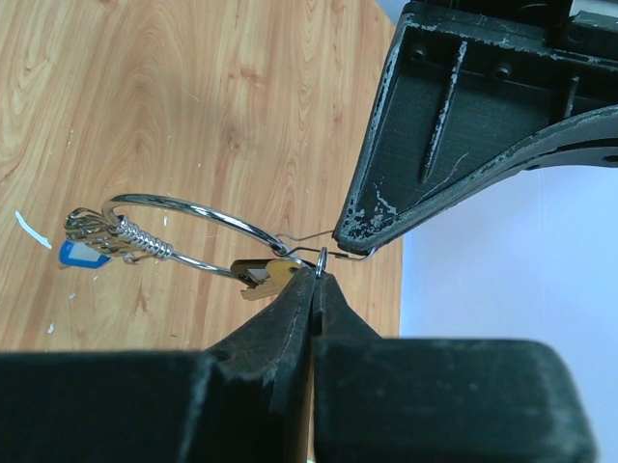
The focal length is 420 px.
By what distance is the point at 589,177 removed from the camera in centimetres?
63.3

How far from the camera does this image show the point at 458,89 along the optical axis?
0.14 meters

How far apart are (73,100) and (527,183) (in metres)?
0.66

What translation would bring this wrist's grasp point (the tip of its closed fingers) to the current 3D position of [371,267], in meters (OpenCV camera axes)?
(0.101, 0.043, 0.531)

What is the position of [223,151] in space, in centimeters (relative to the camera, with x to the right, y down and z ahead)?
(-9.1, -8.5, 45.0)

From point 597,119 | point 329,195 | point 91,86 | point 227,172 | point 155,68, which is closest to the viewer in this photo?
point 597,119

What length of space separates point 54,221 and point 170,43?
20.3 centimetres

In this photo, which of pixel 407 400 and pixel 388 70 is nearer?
pixel 407 400

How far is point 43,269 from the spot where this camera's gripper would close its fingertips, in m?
0.25

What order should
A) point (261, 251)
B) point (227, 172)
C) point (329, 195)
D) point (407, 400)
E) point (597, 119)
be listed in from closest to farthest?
point (407, 400) → point (597, 119) → point (227, 172) → point (261, 251) → point (329, 195)

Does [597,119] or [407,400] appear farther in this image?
[597,119]

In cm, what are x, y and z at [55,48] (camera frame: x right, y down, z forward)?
(-19.4, -14.0, 32.5)

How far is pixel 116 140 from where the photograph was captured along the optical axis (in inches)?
14.09

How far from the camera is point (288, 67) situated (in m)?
0.55

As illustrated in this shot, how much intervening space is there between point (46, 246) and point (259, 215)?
0.22 meters

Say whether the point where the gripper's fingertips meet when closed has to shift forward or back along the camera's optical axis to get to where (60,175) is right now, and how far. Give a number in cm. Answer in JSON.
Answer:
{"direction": "forward", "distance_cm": 17.2}

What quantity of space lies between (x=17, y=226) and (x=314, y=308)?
0.920 feet

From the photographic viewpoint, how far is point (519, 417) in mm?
29

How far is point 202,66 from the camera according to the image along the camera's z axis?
43.5 centimetres

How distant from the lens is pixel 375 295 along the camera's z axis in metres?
0.69

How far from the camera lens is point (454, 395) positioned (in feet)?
0.10

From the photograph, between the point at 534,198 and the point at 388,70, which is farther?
the point at 534,198

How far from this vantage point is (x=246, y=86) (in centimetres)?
48.3

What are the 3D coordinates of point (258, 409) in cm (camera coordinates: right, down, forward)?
(-0.6, 2.1, 4.9)

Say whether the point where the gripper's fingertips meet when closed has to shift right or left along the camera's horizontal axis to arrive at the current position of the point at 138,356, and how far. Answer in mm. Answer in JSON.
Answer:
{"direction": "left", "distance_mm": 16}

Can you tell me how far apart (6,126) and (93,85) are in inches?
2.98

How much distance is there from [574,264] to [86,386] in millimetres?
727
